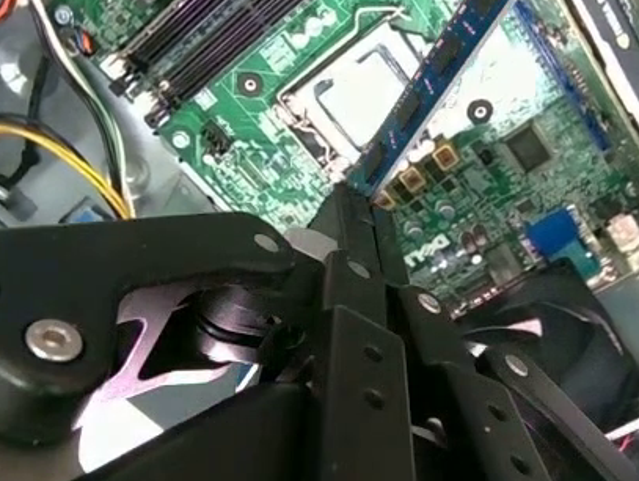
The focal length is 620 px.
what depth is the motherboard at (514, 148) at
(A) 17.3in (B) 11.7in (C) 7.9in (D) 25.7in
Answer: B
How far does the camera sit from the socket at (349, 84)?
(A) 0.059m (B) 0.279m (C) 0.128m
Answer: B
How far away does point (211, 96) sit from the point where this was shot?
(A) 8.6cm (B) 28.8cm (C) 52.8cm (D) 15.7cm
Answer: B
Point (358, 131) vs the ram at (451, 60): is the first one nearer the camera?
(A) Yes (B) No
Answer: B
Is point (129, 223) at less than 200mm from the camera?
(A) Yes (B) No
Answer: A
